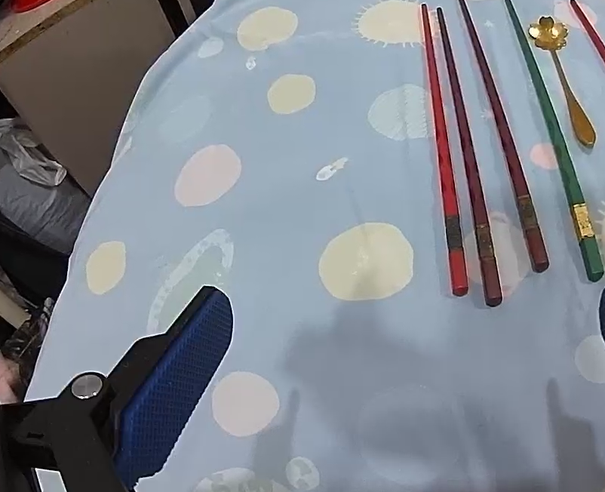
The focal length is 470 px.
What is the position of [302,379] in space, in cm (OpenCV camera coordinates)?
(-0.2, 5.9, 20.1)

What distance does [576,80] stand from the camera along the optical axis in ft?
0.787

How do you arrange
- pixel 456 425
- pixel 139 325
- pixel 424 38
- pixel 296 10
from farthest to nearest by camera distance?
pixel 296 10 > pixel 424 38 > pixel 139 325 > pixel 456 425

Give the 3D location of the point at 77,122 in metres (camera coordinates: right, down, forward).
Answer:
(-0.421, -0.196, 0.758)

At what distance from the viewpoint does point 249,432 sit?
19.3 cm

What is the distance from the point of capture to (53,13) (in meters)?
0.593

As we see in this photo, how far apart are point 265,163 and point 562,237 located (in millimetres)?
171

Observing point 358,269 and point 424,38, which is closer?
point 358,269

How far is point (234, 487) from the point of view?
182 mm

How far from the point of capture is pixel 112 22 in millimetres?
640

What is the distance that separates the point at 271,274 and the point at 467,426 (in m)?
0.117

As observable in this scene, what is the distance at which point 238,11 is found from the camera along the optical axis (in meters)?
0.371

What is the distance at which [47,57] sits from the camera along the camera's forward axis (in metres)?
0.640

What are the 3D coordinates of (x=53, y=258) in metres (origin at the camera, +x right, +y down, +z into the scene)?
(-0.478, 0.046, 0.797)

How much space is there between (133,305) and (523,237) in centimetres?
20.6

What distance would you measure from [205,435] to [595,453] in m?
0.163

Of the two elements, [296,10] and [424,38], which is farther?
[296,10]

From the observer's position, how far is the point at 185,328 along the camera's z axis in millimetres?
103

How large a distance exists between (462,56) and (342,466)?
25.8 cm

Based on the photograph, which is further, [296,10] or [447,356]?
[296,10]

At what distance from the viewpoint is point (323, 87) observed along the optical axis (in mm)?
295

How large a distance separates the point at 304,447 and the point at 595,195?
18.5 cm

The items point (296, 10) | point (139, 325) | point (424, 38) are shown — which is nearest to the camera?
point (139, 325)
